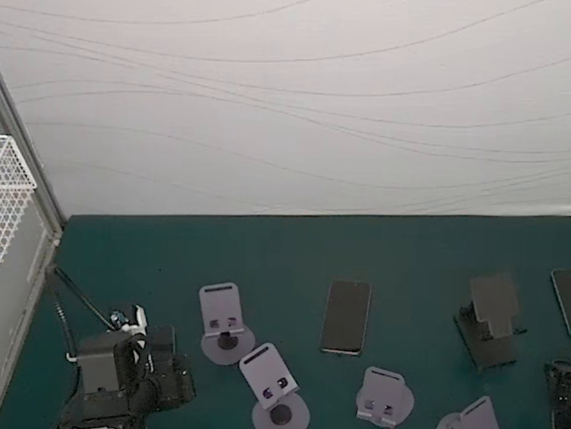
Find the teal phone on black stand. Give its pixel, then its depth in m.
(167, 372), 0.846 m
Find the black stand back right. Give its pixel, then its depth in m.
(488, 331), 0.992 m
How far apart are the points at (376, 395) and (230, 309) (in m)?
0.260
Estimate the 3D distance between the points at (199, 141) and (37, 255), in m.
0.384
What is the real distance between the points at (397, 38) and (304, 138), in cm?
23.9
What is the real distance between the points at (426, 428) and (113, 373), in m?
0.460
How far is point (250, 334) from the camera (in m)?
1.077
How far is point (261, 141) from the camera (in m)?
1.138
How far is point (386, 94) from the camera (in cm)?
106.4
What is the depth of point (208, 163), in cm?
115.9
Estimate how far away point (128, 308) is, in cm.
83.3
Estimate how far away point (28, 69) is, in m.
1.023
